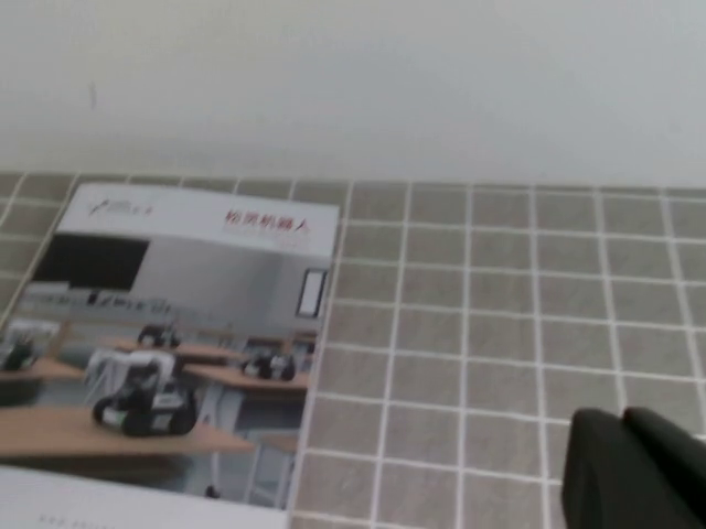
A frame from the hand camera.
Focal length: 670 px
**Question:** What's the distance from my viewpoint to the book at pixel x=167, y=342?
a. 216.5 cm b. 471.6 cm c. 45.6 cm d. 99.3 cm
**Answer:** c

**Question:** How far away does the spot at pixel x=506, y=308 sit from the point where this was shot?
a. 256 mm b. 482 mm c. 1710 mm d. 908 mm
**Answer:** b

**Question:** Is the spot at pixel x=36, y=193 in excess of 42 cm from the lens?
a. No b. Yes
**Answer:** b

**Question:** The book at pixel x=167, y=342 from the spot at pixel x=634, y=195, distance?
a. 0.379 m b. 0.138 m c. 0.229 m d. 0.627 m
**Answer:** a

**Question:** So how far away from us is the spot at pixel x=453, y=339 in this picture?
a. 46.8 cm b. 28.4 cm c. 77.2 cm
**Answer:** a

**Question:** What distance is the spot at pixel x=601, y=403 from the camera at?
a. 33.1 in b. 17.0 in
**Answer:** b

